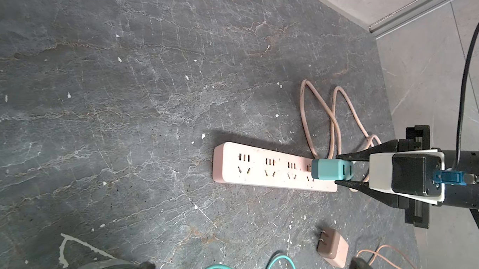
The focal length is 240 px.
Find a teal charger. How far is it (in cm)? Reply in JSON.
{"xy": [329, 169], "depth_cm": 32.0}
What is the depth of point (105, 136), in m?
0.221
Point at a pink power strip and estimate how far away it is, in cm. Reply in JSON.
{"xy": [244, 165], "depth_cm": 28.3}
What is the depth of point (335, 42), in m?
0.545
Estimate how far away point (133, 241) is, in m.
0.221
